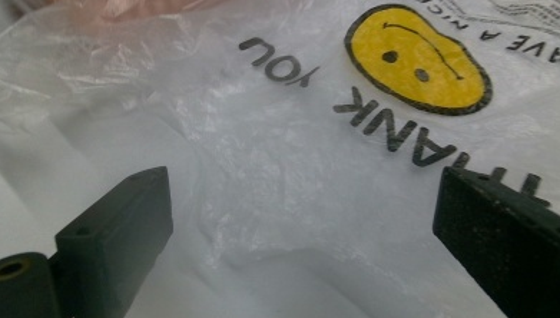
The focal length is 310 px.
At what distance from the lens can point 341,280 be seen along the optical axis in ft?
0.484

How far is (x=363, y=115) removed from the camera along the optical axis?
0.206 m

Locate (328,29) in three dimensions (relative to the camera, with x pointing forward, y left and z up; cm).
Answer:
(26.1, -4.1, 10.8)

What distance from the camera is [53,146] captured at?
7.90 inches

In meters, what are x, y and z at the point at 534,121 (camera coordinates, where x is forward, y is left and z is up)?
(0.204, -0.165, 0.025)

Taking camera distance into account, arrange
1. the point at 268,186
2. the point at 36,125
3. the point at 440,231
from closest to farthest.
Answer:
1. the point at 440,231
2. the point at 268,186
3. the point at 36,125

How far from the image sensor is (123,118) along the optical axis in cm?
21.4

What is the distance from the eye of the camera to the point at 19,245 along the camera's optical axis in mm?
162

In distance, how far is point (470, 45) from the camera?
0.821 ft

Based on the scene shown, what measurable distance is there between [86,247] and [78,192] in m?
0.147

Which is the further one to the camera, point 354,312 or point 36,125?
point 36,125

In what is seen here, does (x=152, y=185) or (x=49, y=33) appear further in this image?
(x=49, y=33)

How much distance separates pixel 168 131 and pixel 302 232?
112 mm

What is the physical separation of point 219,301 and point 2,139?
0.613 feet

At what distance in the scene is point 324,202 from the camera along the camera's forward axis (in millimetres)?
171

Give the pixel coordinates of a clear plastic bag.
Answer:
[294, 152]

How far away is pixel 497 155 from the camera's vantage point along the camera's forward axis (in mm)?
187

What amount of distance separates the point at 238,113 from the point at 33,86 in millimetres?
165
